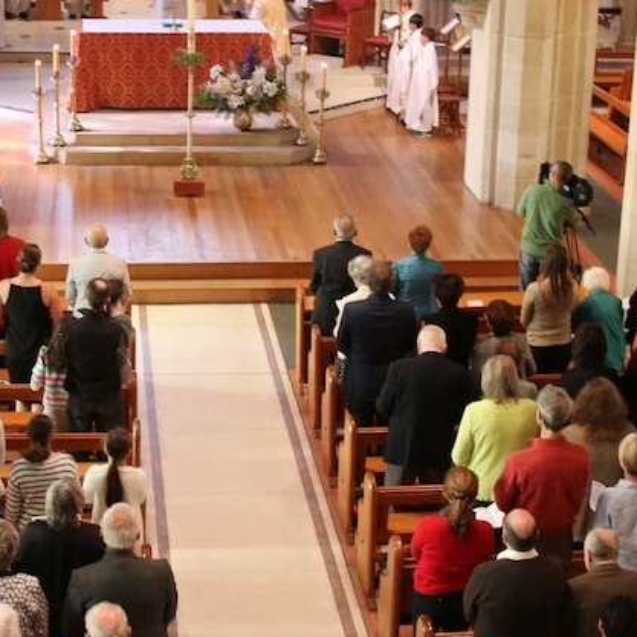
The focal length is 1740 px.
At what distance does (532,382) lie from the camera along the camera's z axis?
9329 millimetres

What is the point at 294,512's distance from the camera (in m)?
10.2

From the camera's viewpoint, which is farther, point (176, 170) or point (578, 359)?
point (176, 170)

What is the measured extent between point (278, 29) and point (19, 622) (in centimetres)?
1422

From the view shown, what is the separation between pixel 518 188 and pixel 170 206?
125 inches

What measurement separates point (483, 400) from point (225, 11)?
58.0ft

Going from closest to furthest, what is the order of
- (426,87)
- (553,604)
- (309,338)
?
(553,604) < (309,338) < (426,87)

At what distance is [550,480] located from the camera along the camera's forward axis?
7509 millimetres

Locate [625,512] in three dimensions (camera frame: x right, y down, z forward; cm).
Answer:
(129, 81, 742)

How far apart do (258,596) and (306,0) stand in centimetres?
1669

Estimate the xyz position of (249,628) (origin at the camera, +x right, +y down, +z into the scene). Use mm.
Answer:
(-349, 1566, 8904)

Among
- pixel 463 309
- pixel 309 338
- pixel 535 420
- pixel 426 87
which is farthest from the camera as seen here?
pixel 426 87

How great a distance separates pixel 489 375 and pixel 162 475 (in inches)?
128

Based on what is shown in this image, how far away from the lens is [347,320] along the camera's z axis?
9.45 meters

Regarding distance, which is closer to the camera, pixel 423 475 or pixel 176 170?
pixel 423 475

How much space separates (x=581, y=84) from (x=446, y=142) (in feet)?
10.2

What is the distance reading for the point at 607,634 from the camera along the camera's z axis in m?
6.06

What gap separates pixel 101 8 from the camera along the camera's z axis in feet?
77.9

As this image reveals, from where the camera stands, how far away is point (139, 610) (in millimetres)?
6452

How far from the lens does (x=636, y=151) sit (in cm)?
1264

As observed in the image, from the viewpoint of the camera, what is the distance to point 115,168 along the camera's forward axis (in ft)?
56.2

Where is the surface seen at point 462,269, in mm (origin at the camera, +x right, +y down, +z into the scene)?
(1146, -392, 13981)
